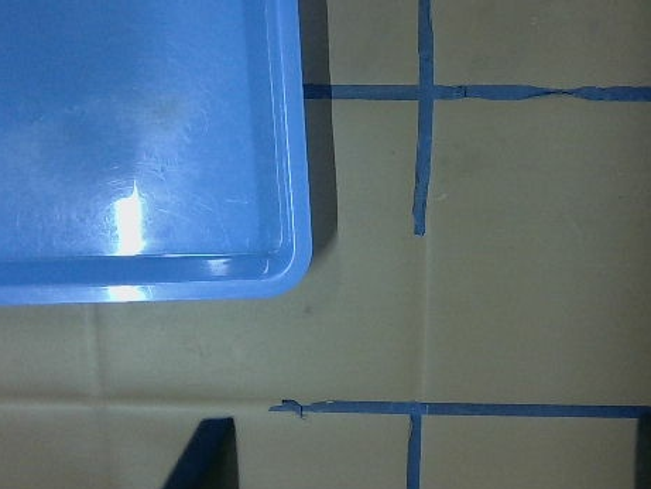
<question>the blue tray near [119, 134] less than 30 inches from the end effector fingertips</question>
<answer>Yes.</answer>
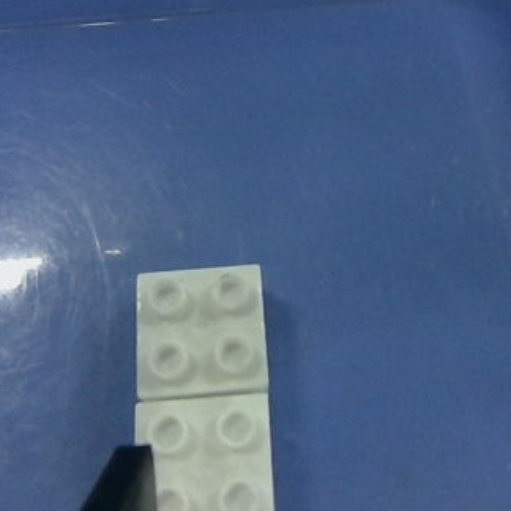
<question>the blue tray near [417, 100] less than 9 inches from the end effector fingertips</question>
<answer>Yes.</answer>
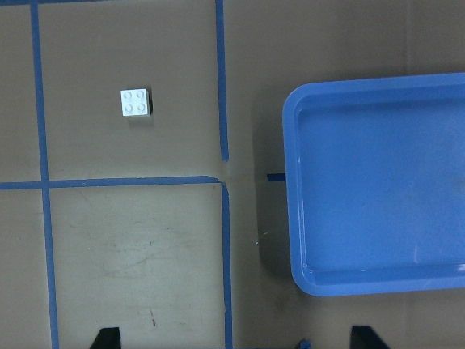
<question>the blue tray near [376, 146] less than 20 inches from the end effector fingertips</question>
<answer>Yes.</answer>
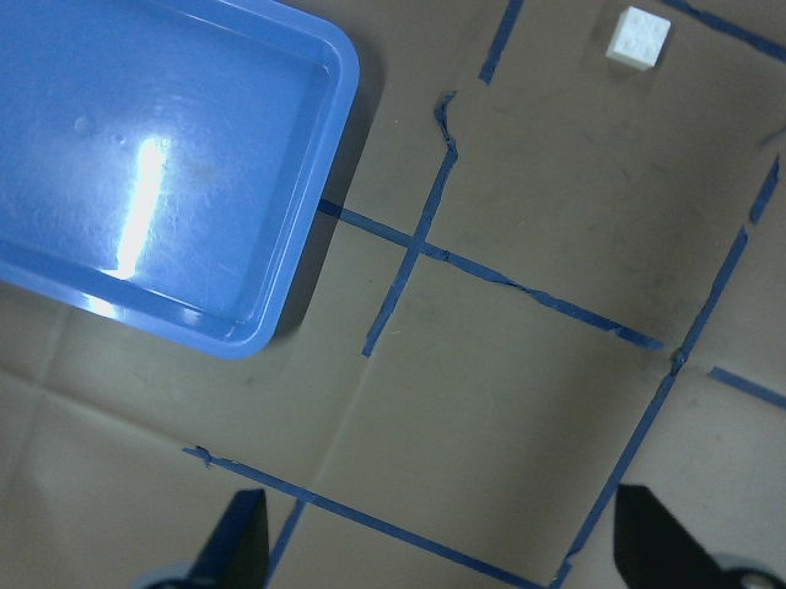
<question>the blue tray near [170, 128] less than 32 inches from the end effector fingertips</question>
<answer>Yes.</answer>
